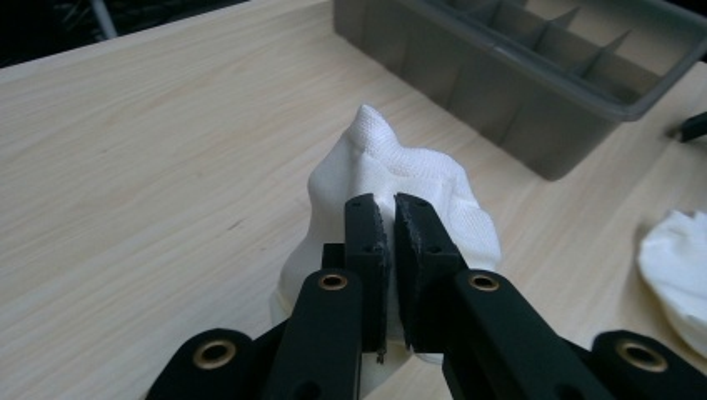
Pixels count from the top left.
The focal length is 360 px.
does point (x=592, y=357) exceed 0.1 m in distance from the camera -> No
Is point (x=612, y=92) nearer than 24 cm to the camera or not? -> No
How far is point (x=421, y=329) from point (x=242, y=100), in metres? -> Approx. 0.283 m
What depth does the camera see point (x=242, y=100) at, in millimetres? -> Approx. 313 mm
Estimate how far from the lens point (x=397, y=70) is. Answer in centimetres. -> Approx. 35.5 cm
